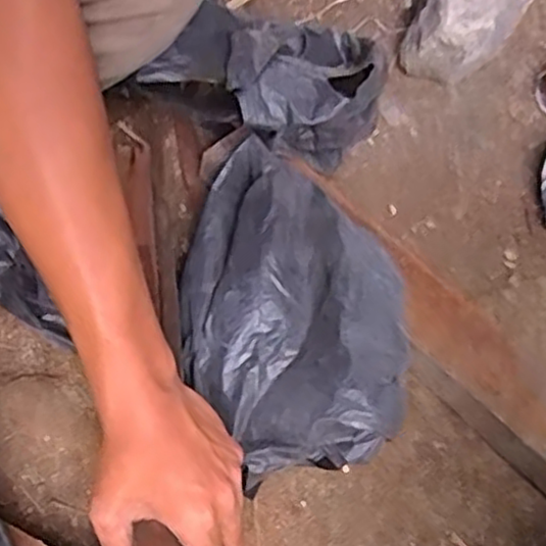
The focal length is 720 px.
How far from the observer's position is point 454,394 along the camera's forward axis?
21.52 inches

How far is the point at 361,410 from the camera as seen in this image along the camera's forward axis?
46.0cm

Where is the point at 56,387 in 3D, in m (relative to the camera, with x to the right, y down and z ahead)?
(-0.174, 0.092, 0.555)

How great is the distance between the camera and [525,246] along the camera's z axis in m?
0.65

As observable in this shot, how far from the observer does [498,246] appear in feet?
2.12

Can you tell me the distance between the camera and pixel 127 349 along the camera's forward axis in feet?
1.31

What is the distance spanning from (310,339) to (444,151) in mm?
262

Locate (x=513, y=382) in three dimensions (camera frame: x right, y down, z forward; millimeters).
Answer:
(179, 85, 544)

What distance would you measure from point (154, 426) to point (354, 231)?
0.23 meters

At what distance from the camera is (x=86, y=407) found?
55.1cm

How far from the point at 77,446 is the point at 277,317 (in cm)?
18.5

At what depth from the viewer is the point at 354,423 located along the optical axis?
1.502ft

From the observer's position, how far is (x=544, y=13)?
765 millimetres

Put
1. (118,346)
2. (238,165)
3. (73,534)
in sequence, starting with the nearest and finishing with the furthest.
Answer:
(118,346)
(73,534)
(238,165)

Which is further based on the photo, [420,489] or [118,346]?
[420,489]

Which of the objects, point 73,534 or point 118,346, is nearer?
point 118,346

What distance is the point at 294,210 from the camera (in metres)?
0.56

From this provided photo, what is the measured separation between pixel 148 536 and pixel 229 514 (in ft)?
0.17

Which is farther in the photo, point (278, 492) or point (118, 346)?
point (278, 492)

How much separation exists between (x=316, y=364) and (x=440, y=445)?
0.471ft

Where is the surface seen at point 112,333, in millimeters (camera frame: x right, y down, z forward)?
(-89, 34, 392)

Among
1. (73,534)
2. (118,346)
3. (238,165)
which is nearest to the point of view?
(118,346)

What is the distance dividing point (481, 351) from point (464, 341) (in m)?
0.01
